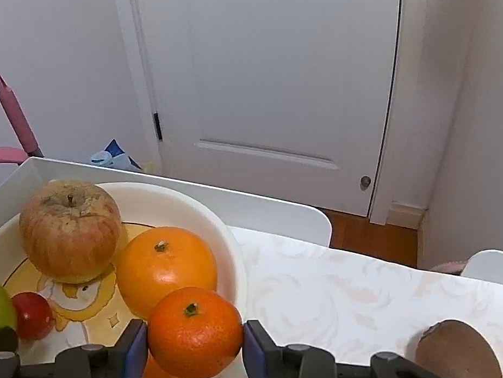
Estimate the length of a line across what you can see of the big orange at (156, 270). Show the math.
Actual span: about 5.9 cm
Opposite edges: (119, 287), (209, 247)
Apparent span = sqrt((209 - 119)^2 + (287 - 247)^2) = 98 px
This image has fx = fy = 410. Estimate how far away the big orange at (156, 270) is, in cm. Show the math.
Depth = focal length * actual span / apparent span = 410 * 5.9 / 98 = 24.7 cm
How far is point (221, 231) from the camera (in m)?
0.27
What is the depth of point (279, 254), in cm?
28.9
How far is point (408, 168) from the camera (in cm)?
112.6
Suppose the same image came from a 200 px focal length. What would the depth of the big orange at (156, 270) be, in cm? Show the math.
Depth = focal length * actual span / apparent span = 200 * 5.9 / 98 = 12.0 cm
